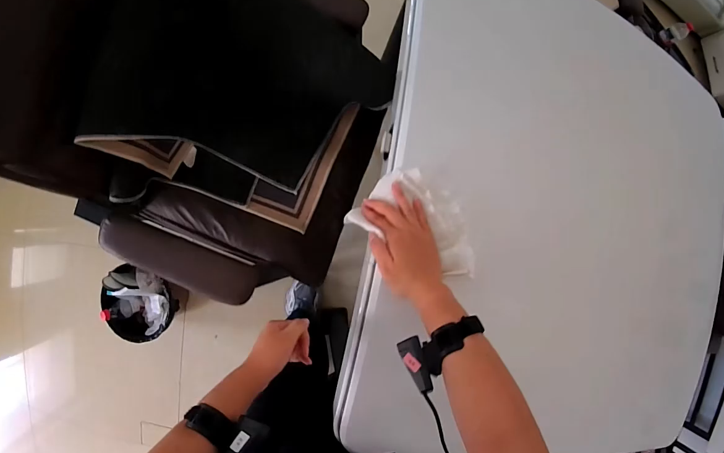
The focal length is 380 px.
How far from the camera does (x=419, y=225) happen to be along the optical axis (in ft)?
1.696

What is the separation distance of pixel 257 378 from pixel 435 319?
0.226m

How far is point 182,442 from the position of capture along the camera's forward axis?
0.317 metres

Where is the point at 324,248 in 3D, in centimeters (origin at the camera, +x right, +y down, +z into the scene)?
(-8.3, 4.9, 83.2)

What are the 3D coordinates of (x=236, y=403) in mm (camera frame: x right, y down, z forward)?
(-139, 199, 379)

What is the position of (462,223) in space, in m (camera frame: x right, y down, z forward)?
(0.142, -0.006, 0.523)

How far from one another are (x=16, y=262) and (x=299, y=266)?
2.445 metres

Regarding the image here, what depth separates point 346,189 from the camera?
0.832 metres

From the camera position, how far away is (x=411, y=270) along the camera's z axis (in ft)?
1.545

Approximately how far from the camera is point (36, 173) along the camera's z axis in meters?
0.448

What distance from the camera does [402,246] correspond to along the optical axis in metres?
0.485

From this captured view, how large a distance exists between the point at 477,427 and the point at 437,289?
0.601 ft

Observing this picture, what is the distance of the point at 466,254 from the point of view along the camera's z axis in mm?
513

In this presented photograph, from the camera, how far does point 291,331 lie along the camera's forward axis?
1.537ft

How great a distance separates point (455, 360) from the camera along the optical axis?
39.3cm
